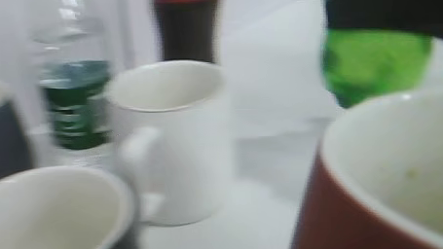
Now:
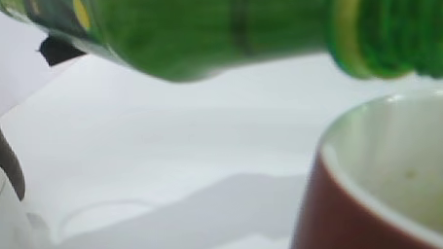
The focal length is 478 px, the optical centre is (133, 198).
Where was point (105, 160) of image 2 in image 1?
[299, 98]
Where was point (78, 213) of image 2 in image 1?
[265, 137]
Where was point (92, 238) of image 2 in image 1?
[276, 159]
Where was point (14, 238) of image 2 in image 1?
[224, 130]
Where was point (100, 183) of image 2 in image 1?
[291, 117]
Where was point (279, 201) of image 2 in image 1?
out of view
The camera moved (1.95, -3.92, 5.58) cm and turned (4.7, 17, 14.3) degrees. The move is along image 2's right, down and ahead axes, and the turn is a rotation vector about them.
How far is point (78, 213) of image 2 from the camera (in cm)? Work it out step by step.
Match in image 1: (265, 137)
Lens distortion: small
Corrected for the turn = (265, 137) rotated by (-4.7, -17, -14.3) degrees = (107, 166)
Disparity in y = 166 − 213 = -47 px
Pixels from centre = 166 − 198 = -32 px
Depth = (focal length × move down − pixels from centre × move ahead) / disparity = (478 × (-3.92) − (-32) × 5.58) / (-47) = (-1873.76 − (-178.56)) / (-47) = -1695.2 / (-47) = 36.1 cm
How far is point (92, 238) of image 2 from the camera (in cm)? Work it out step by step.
Match in image 1: (276, 159)
Lens distortion: small
Corrected for the turn = (276, 159) rotated by (-4.7, -17, -14.3) degrees = (123, 184)
Disparity in y = 184 − 238 = -54 px
Pixels from centre = 184 − 198 = -14 px
Depth = (focal length × move down − pixels from centre × move ahead) / disparity = (478 × (-3.92) − (-14) × 5.58) / (-54) = (-1873.76 − (-78.12)) / (-54) = -1795.64 / (-54) = 33.3 cm
